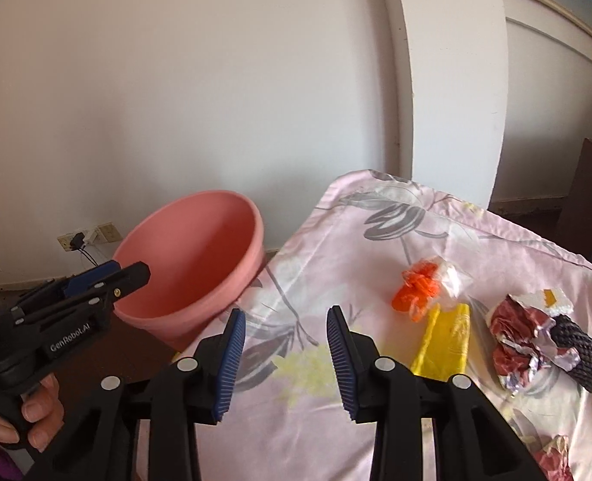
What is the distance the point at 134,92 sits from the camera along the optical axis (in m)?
0.519

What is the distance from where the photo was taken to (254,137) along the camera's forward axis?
2.093 ft

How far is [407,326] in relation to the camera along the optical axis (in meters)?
0.211

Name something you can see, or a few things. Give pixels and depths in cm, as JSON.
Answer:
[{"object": "floral-clothed desk", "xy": [327, 436], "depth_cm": 15.5}]

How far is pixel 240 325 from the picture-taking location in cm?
10.7

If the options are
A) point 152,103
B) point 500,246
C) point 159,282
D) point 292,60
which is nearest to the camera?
point 500,246

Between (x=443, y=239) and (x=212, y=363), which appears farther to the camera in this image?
(x=443, y=239)

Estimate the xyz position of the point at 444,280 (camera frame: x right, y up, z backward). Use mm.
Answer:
(121, -32, -189)

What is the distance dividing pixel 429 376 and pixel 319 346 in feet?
0.317

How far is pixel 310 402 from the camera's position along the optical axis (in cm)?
17.9

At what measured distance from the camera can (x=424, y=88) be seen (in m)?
0.436

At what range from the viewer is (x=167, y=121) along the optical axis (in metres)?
0.590

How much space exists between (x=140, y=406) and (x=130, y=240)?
34.3 centimetres

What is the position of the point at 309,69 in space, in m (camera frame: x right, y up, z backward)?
(0.034, 0.393, -0.518)

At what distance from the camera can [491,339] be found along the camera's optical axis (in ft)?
0.578

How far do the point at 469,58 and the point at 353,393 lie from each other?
632 mm

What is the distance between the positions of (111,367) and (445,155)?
1.288 m

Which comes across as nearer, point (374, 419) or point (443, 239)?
point (374, 419)
